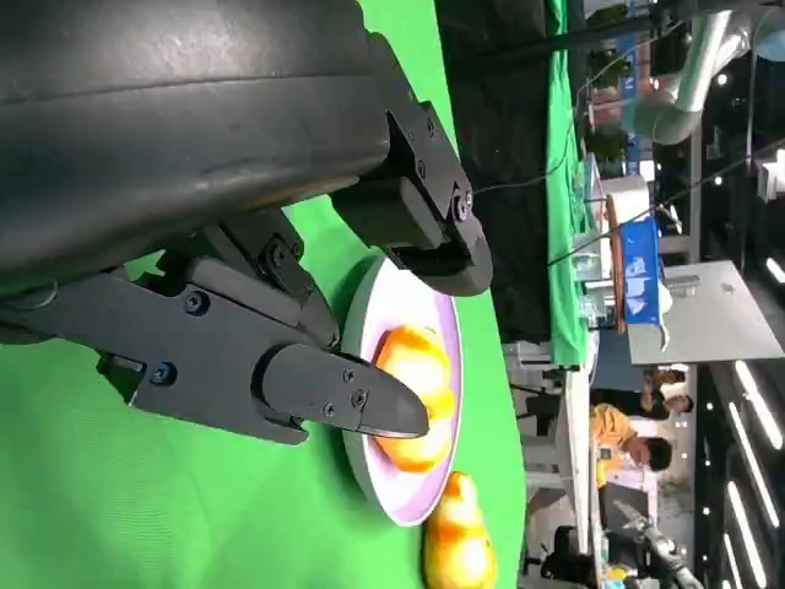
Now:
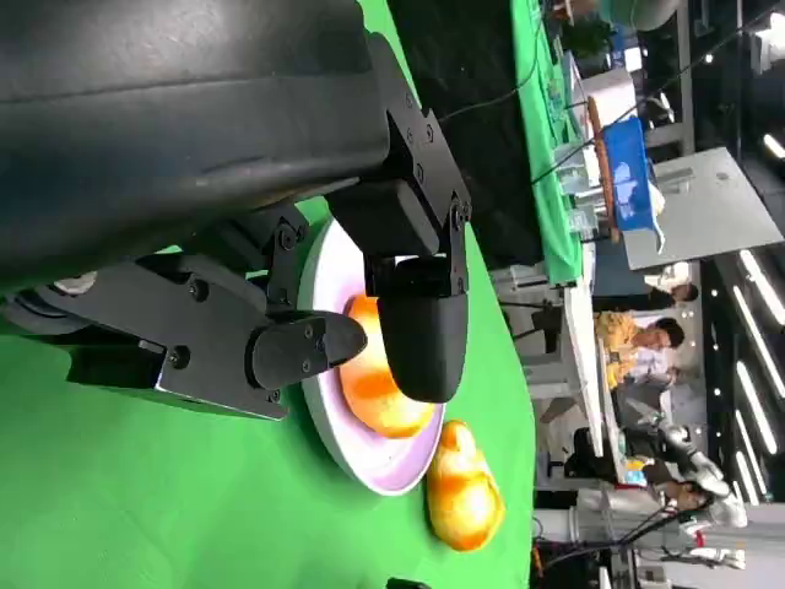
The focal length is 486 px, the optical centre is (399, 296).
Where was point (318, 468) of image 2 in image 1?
[339, 480]
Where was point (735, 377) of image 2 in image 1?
[726, 498]
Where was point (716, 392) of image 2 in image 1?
[705, 511]
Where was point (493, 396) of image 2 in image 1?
[492, 461]
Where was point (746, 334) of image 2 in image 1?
[739, 454]
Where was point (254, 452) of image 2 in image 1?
[290, 448]
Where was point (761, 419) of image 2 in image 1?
[750, 547]
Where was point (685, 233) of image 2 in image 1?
[688, 336]
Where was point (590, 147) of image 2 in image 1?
[606, 240]
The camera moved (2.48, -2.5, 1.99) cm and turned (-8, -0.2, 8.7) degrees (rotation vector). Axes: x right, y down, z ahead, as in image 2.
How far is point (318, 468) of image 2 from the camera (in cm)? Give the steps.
Same point in image 1: (339, 480)
Lens distortion: small
Without the rotation = (339, 480) rotated by (8, 0.2, -8.7) degrees = (366, 412)
Parallax in y = 412 - 468 = -56 px
Pixels from centre = 412 - 296 = 116 px
Depth = (focal length * move down - pixels from centre * move ahead) / parallax = (486 * (-2.5) - 116 * 1.99) / (-56) = (-1215 - 230.84) / (-56) = -1445.84 / (-56) = 25.8 cm
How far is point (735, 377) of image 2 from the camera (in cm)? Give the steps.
Same point in image 1: (726, 498)
Lens distortion: small
Without the rotation = (726, 498) rotated by (8, 0.2, -8.7) degrees = (736, 374)
Parallax in y = 374 - 377 = -3 px, too small to triangulate
Estimated depth ≈ 485.1 cm
